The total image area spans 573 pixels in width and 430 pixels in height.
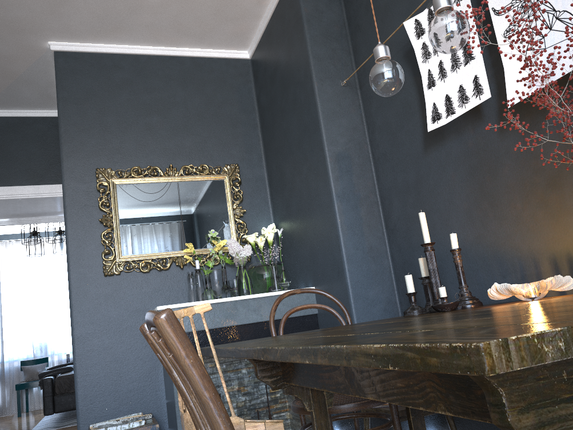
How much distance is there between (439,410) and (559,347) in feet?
1.66

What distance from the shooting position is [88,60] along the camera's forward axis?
3.79m

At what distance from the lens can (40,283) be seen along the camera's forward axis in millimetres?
8440

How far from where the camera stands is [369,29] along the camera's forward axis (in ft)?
9.86

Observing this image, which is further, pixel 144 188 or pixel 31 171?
pixel 31 171

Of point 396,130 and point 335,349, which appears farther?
point 396,130

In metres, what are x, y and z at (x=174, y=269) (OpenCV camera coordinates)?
(-0.80, 0.39, 3.62)

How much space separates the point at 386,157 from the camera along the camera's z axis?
2.92 meters

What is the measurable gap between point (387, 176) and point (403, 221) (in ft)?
0.96

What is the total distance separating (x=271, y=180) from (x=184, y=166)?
26.5 inches

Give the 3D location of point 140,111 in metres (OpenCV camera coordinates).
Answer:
(-1.10, -0.78, 3.83)

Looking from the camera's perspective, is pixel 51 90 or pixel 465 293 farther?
pixel 51 90

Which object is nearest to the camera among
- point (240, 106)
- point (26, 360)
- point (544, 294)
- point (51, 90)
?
point (544, 294)

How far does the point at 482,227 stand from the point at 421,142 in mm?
590

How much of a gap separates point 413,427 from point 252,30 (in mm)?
3106

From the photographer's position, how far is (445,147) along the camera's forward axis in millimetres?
2426

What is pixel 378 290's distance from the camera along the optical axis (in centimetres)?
287

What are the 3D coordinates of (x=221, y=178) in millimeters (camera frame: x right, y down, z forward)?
(-493, -277, 3875)

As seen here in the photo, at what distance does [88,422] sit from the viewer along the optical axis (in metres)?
3.21

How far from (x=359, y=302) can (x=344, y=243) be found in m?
0.34

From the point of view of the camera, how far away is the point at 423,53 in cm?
238

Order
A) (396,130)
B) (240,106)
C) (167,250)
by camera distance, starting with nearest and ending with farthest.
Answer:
(396,130) < (167,250) < (240,106)

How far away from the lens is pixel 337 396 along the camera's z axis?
2086mm
